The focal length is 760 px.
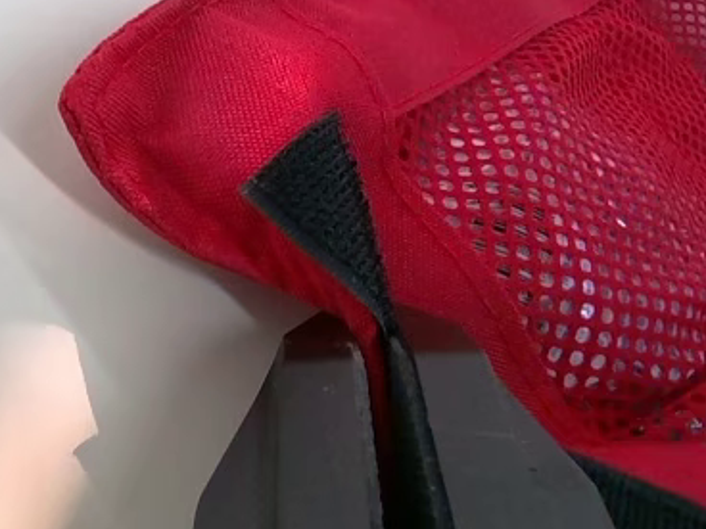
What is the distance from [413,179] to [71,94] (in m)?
0.05

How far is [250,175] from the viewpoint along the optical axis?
0.303 feet

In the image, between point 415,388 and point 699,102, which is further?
point 699,102

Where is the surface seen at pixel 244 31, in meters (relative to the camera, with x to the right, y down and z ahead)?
(-0.015, -0.033, 0.104)

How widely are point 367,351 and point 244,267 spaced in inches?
0.82

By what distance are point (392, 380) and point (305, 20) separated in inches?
2.56

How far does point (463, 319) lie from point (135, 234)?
0.05 metres

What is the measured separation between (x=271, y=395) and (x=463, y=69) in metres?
0.08

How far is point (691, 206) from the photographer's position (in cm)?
14.6

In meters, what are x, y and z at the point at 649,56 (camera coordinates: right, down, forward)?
(0.068, -0.048, 0.177)

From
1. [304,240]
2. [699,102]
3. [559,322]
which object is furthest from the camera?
[699,102]

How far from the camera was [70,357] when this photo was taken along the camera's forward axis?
0.09m

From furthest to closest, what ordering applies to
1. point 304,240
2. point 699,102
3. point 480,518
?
point 699,102, point 304,240, point 480,518

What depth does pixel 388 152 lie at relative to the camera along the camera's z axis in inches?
4.45

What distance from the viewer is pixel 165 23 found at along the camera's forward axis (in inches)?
3.89

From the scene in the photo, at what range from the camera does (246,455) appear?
6.7 cm

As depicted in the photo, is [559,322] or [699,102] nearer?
[559,322]

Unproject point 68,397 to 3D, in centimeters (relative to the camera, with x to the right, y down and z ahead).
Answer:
(-3.3, 1.6, 8.5)

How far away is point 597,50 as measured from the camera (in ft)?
0.54

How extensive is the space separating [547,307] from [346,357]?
0.162 feet

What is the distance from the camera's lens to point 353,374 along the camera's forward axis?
0.07 m

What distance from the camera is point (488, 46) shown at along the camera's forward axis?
141 millimetres
